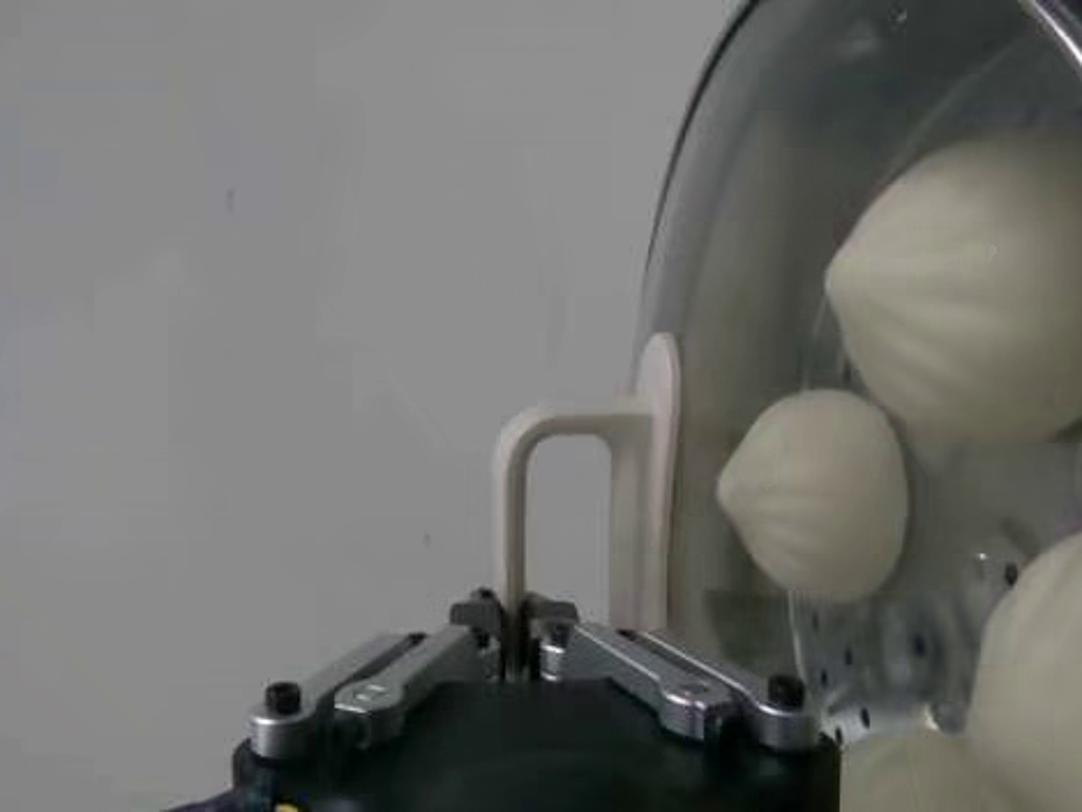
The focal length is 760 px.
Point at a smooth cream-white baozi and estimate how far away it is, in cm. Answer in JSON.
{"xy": [815, 499], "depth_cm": 25.8}
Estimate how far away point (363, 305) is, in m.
0.502
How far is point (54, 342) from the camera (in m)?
0.502
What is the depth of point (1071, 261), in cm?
16.5
